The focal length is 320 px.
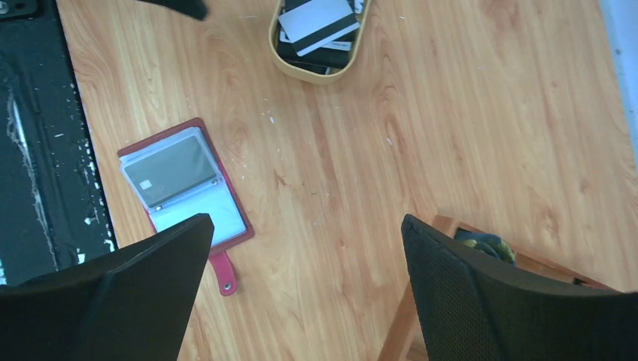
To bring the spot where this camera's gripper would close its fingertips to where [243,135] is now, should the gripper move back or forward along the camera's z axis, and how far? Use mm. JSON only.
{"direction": "forward", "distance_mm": 249}

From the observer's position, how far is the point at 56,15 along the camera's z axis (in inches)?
14.73

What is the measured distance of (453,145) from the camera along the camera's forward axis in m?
0.43

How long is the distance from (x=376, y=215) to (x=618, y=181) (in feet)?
1.17

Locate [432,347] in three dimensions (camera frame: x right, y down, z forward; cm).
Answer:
(4.0, 5.7, 11.0)

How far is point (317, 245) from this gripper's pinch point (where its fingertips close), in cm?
26.5

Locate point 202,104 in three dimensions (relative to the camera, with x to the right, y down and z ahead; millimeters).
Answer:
(-138, -90, 392)

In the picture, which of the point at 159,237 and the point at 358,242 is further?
the point at 358,242

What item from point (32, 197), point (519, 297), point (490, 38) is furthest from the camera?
point (490, 38)

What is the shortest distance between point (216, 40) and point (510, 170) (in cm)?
42.0

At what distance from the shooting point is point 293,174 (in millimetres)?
404

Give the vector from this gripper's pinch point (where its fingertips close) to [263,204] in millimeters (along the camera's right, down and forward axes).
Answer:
(-59, 13, 250)

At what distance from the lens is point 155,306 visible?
0.330ft

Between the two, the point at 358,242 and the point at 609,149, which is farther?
the point at 609,149

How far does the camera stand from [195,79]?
392 mm

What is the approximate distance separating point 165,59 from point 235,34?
8.9cm

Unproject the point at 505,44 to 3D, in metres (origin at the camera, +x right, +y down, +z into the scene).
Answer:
(0.260, -0.184, 0.440)

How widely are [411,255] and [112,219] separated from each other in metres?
0.37

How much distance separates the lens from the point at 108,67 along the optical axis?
0.38 m

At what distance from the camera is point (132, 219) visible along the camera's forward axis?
0.38 meters

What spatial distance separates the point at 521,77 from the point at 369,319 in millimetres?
386

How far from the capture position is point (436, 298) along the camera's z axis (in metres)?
0.11

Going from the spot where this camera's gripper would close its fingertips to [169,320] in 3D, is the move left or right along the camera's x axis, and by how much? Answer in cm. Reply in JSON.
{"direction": "left", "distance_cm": 4.4}

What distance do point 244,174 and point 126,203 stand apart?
0.14 metres

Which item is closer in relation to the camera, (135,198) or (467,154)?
(135,198)

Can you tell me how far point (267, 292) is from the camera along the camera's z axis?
398mm

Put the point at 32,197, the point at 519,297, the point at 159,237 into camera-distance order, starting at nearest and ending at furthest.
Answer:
the point at 519,297 → the point at 159,237 → the point at 32,197
